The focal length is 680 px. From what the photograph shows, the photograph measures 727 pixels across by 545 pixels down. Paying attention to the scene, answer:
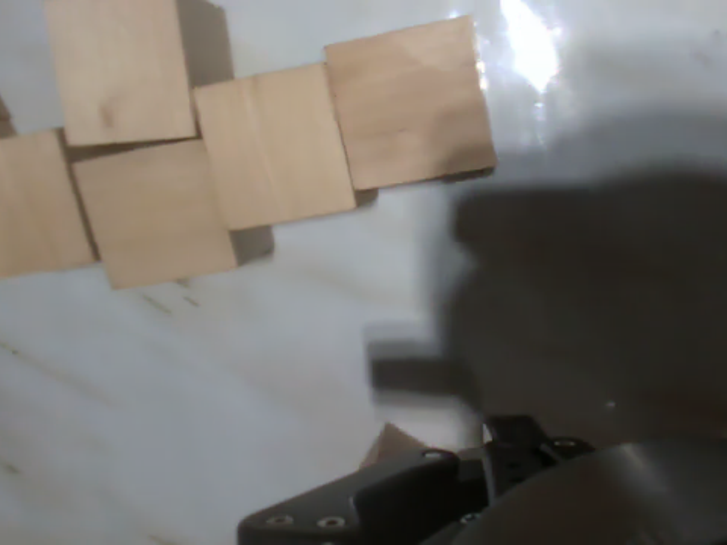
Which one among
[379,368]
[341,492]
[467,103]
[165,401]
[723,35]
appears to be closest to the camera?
[341,492]

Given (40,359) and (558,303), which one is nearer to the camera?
(558,303)

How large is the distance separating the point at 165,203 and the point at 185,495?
0.510 ft

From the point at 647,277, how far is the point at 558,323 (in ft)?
0.13

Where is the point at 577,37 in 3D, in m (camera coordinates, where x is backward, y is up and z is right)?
(-0.258, 0.089, 0.081)

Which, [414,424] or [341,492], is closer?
[341,492]

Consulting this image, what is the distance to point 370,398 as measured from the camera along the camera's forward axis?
0.30 m

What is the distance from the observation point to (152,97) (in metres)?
0.24

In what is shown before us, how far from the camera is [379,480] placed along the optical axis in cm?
12.1

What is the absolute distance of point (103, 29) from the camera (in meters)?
0.24

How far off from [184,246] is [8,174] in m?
0.07

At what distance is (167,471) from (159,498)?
0.050 feet

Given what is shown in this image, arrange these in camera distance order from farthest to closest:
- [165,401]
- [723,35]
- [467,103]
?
1. [165,401]
2. [723,35]
3. [467,103]

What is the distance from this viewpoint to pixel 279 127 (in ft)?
0.77

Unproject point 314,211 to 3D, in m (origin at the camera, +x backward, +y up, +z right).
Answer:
(-0.240, 0.021, -0.017)

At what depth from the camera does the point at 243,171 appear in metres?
0.24

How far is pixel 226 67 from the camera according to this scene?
0.28 m

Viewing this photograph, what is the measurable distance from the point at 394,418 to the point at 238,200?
123 mm

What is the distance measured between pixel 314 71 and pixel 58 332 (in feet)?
0.60

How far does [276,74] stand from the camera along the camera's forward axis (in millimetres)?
232

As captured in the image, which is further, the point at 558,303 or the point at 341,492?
the point at 558,303

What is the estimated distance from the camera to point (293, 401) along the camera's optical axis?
31.0cm

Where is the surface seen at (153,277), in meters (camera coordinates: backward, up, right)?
(-0.256, -0.002, -0.077)
